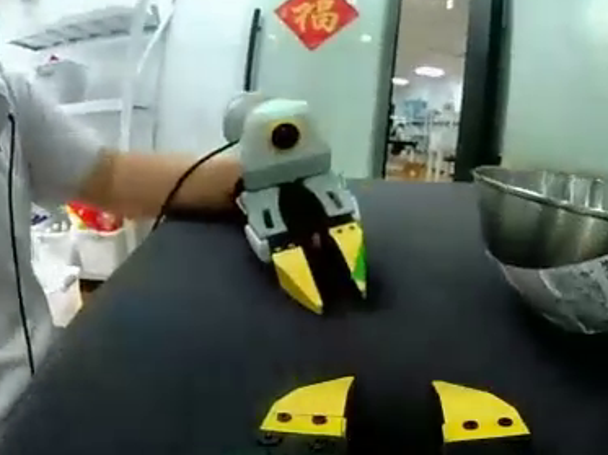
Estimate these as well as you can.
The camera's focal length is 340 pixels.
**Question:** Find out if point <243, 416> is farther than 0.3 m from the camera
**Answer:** No

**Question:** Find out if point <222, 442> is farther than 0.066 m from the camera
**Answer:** Yes

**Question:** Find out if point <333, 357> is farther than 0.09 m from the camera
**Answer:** Yes

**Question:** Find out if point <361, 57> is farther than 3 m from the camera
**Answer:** No

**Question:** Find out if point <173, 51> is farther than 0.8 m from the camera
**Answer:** Yes

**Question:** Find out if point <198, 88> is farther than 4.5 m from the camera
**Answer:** No

